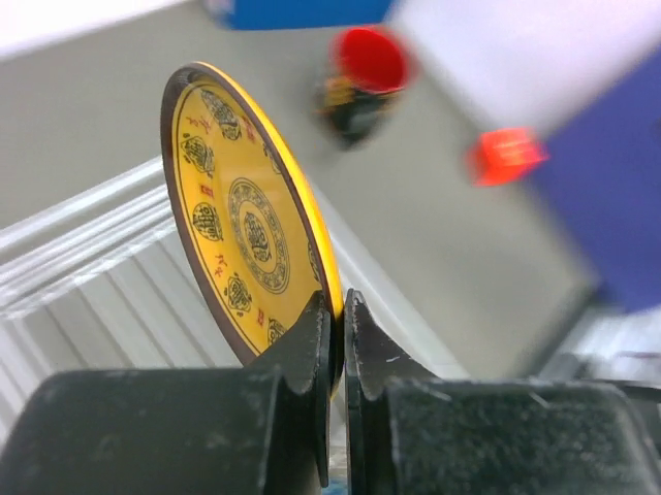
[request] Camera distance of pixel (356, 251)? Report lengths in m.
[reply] About 0.523m
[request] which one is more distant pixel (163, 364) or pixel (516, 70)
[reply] Pixel (516, 70)
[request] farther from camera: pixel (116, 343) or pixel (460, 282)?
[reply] Pixel (460, 282)
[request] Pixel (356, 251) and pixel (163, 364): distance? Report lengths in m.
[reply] About 0.259m
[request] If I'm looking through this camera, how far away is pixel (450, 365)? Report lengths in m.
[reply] About 0.501m
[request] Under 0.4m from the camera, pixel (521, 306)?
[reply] No
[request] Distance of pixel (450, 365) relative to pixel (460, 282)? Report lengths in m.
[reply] About 0.114m
